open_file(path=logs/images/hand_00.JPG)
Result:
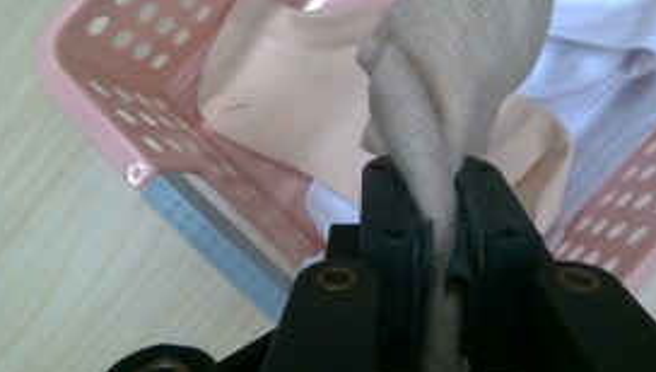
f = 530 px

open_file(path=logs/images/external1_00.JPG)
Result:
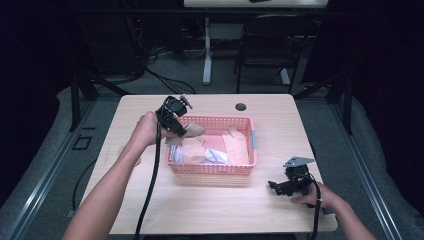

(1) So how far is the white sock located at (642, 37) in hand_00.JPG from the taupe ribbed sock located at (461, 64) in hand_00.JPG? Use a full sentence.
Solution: The 3D distance between the white sock located at (642, 37) in hand_00.JPG and the taupe ribbed sock located at (461, 64) in hand_00.JPG comes to 149 millimetres.
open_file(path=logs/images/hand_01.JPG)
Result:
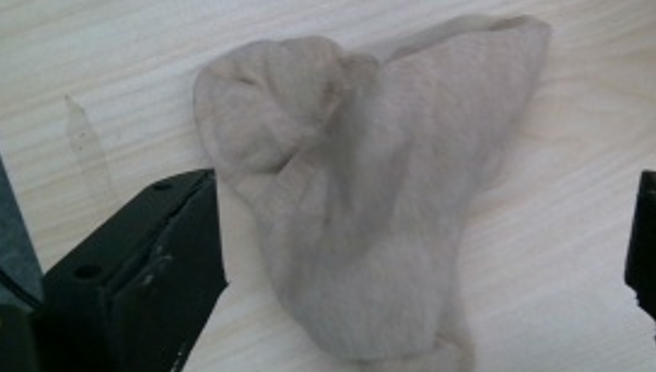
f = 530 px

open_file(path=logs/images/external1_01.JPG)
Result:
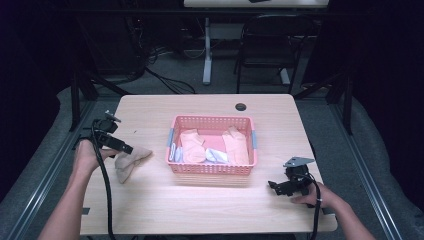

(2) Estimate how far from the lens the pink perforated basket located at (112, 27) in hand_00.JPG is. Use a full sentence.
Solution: Measured from the camera, the pink perforated basket located at (112, 27) in hand_00.JPG is 212 millimetres away.
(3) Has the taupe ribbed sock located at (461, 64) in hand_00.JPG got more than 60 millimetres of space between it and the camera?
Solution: Yes
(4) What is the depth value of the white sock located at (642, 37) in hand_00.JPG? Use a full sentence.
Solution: The z-distance from the camera to the white sock located at (642, 37) in hand_00.JPG is 199 millimetres.
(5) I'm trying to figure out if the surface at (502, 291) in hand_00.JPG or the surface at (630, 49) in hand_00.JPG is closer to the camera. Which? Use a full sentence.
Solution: Depth-wise, of the surface at (502, 291) in hand_00.JPG and the surface at (630, 49) in hand_00.JPG, the nearer is the surface at (502, 291) in hand_00.JPG.
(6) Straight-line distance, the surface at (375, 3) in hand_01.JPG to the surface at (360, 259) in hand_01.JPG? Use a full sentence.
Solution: The 3D distance between the surface at (375, 3) in hand_01.JPG and the surface at (360, 259) in hand_01.JPG comes to 97 millimetres.
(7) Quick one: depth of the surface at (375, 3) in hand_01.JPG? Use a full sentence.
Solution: The distance between the lens and the surface at (375, 3) in hand_01.JPG is 197 millimetres.
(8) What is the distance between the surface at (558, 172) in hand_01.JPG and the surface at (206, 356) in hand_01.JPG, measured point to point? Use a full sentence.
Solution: The 3D distance between the surface at (558, 172) in hand_01.JPG and the surface at (206, 356) in hand_01.JPG comes to 149 millimetres.
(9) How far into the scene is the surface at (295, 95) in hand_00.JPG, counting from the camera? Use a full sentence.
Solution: Relative to the camera, the surface at (295, 95) in hand_00.JPG sits at a depth of 258 millimetres.
